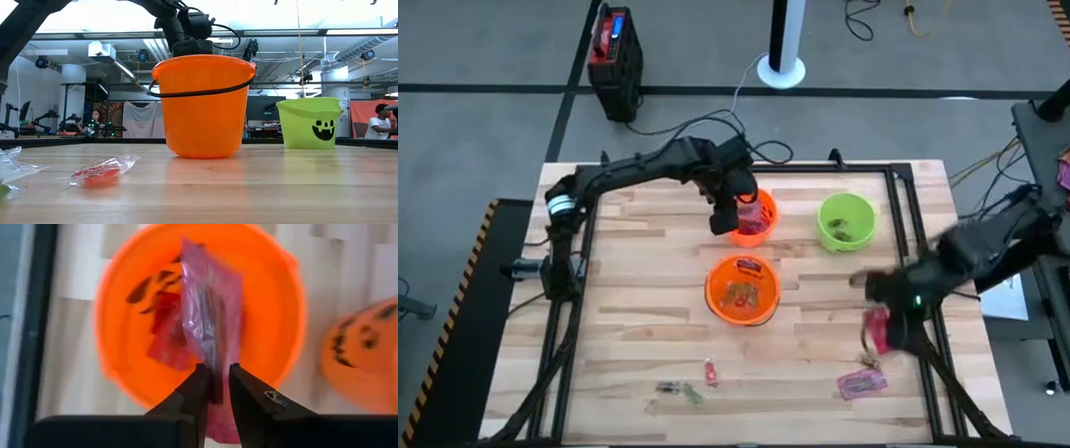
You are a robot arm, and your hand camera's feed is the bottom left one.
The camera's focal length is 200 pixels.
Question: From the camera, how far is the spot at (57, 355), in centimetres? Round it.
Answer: 25 centimetres, roughly.

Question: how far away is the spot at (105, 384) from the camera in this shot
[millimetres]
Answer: 249 millimetres or so.

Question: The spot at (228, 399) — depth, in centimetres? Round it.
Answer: 10 centimetres.

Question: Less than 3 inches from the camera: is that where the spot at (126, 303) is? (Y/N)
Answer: N

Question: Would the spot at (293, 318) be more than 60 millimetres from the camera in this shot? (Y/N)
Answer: Y

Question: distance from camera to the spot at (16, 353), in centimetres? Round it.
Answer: I'd say 23 centimetres.

